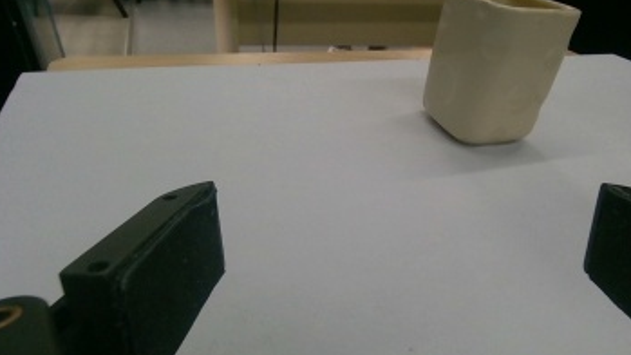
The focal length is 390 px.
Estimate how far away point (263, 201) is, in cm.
23.9
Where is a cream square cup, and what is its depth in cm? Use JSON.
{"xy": [505, 28], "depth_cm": 26.6}
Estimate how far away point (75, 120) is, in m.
0.28
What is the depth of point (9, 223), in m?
0.20
